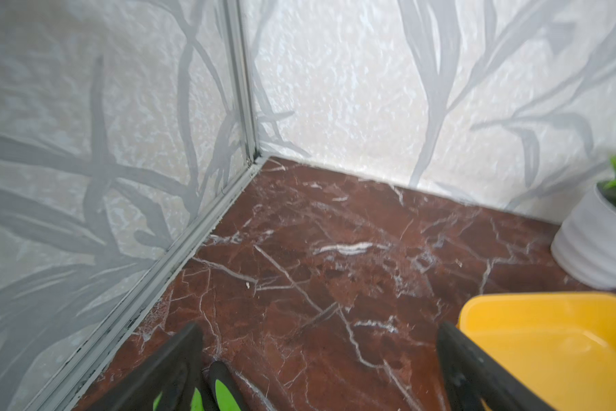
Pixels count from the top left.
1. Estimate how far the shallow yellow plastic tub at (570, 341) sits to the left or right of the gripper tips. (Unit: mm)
314 mm to the right
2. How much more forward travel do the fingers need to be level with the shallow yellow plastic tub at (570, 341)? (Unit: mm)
about 122 mm
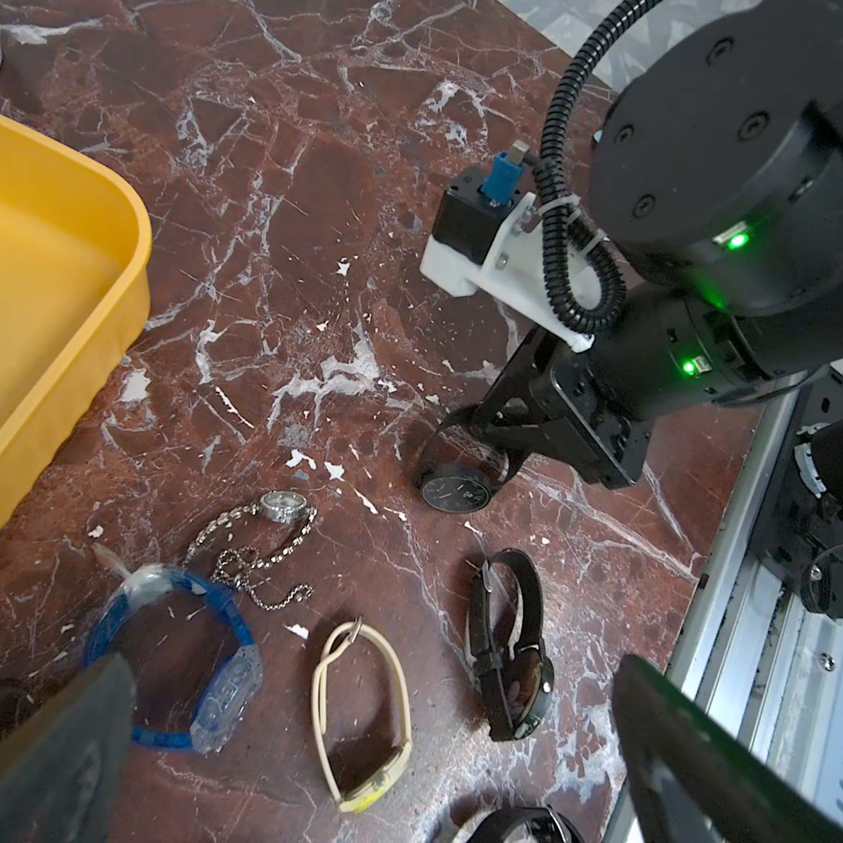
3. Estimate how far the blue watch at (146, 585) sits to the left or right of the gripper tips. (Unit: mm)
108 mm to the left
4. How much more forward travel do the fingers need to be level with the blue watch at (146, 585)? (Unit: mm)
about 105 mm
